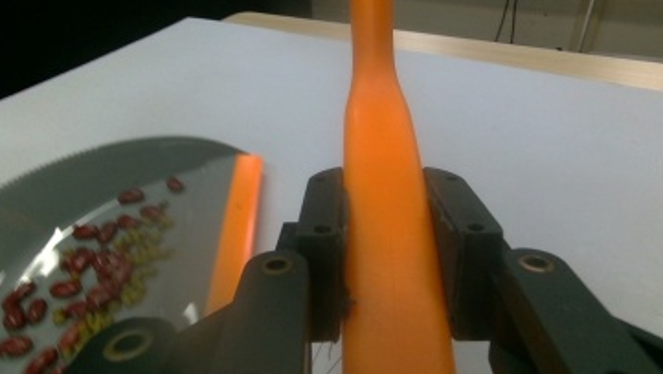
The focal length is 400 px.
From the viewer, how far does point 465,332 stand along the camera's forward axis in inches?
3.13

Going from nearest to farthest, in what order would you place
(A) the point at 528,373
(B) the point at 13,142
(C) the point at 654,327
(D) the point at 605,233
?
(A) the point at 528,373, (C) the point at 654,327, (D) the point at 605,233, (B) the point at 13,142

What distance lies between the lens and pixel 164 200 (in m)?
0.271

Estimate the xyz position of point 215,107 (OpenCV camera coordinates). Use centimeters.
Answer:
(-10.6, -7.3, 36.9)

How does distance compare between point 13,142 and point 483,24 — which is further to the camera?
point 483,24

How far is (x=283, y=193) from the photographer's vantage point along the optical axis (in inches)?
10.48

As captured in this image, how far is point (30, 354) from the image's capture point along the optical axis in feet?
0.648

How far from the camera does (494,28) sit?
131.1 centimetres

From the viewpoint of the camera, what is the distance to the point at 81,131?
0.366m

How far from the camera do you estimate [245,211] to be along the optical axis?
241 mm

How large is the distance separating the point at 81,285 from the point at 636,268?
0.289 metres

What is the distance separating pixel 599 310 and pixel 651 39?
1474mm

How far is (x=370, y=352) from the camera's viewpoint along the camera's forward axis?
75mm

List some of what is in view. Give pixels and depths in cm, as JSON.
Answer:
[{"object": "orange brush handle", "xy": [386, 233], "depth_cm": 8.9}, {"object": "dustpan", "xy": [78, 186], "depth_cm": 29.1}]

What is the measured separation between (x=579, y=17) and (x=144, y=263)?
4.648ft

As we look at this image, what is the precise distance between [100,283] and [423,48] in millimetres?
395

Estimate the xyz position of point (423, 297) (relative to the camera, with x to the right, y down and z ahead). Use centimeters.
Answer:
(1.9, 2.2, 8.0)

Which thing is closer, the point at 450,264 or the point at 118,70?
the point at 450,264
